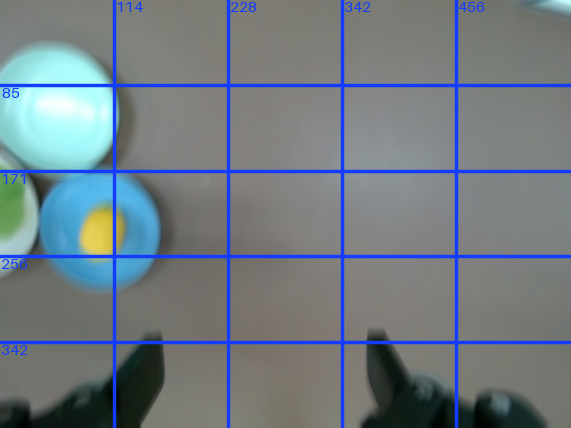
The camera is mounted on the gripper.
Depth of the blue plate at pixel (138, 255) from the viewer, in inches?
Depth: 22.9 inches.

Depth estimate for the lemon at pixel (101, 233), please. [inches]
Roughly 20.9 inches.

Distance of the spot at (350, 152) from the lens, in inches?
Roughly 22.6 inches from the viewpoint.

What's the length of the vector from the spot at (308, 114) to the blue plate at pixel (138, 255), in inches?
My estimate is 14.6 inches.

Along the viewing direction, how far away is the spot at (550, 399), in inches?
It's about 24.5 inches away.

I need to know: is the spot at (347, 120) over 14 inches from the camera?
Yes

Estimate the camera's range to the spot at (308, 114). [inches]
Depth: 22.3 inches.

